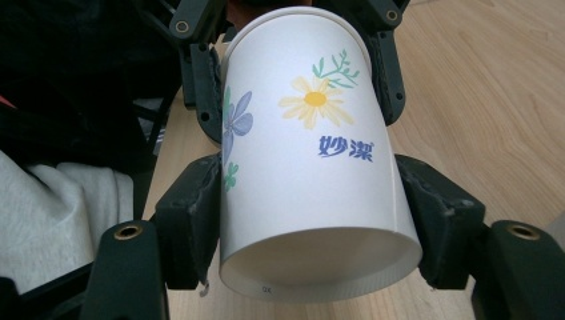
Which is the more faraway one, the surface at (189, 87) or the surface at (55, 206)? The surface at (55, 206).
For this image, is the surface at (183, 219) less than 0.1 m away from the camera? yep
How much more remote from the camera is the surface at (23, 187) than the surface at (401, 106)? About 0.121 m.
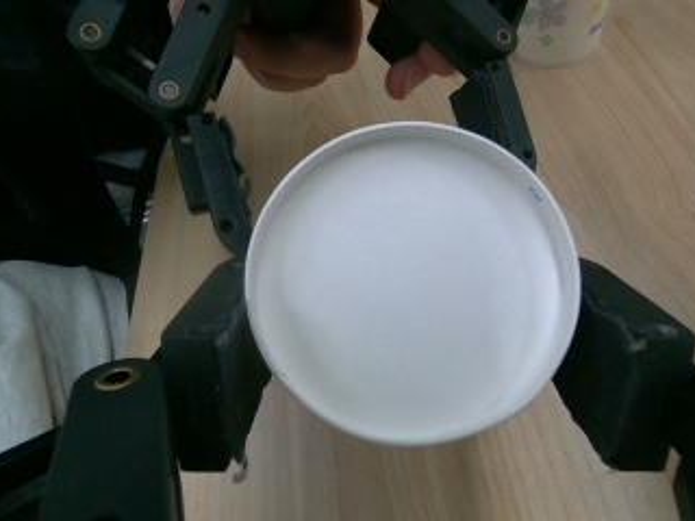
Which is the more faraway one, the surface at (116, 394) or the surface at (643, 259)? The surface at (643, 259).
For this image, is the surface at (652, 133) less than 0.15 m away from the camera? nope
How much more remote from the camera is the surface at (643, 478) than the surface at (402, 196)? About 0.083 m.
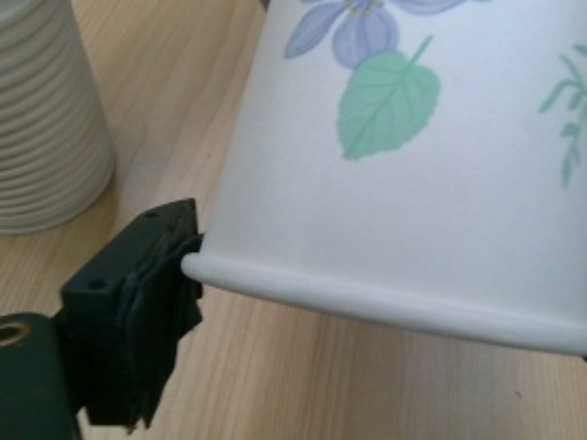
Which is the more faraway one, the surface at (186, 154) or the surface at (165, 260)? The surface at (186, 154).
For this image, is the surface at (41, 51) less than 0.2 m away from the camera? yep
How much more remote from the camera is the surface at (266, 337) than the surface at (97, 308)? About 0.119 m.
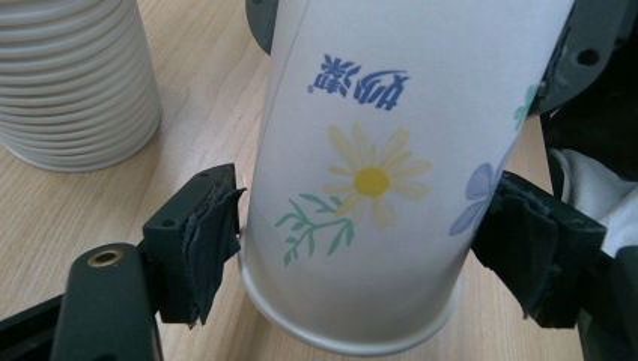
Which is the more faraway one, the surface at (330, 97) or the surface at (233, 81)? The surface at (233, 81).
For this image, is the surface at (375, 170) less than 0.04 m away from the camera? nope
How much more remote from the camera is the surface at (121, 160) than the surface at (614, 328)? About 0.100 m.
